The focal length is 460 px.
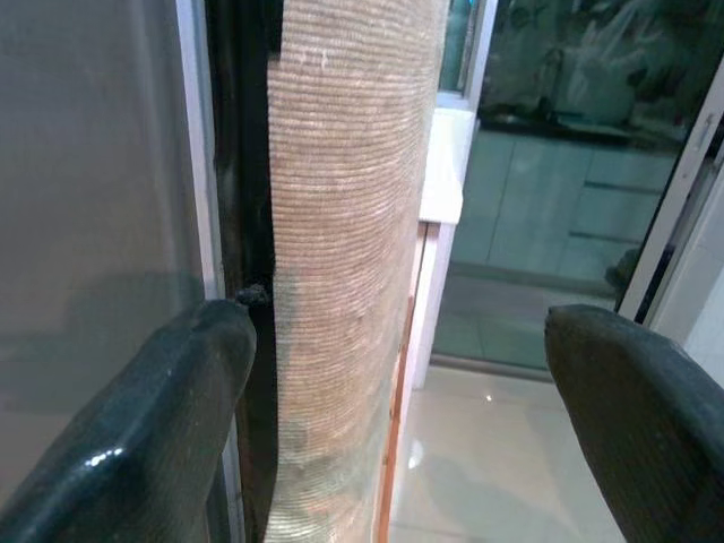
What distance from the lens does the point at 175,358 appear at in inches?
2.87

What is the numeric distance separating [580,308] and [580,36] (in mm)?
1130

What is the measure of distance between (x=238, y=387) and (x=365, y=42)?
0.071 m

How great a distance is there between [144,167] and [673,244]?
1.330 m

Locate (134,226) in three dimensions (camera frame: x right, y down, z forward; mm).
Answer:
(-54, -10, 108)

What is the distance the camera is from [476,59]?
3.187 ft

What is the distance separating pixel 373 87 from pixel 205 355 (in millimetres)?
61

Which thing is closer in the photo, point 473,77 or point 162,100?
point 162,100

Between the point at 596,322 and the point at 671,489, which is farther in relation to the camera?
the point at 596,322

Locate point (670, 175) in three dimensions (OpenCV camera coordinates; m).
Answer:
(0.733, -0.223, 1.090)

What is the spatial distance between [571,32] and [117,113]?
1146 millimetres

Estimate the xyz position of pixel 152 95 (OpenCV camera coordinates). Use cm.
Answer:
(-4.3, -3.6, 9.4)

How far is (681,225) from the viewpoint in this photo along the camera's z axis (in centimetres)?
112.2

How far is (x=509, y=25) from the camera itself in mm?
999

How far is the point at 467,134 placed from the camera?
101.2 cm

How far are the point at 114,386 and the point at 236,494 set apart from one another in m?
0.090

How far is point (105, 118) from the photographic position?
0.093 metres

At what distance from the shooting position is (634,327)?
8.0 cm

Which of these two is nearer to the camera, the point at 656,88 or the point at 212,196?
the point at 212,196

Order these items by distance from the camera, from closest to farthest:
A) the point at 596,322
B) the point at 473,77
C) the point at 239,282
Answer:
the point at 596,322, the point at 239,282, the point at 473,77

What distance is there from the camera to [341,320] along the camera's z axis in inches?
4.73

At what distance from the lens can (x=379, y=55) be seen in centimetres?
9.2

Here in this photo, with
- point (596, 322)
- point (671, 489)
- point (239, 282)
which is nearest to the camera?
point (671, 489)
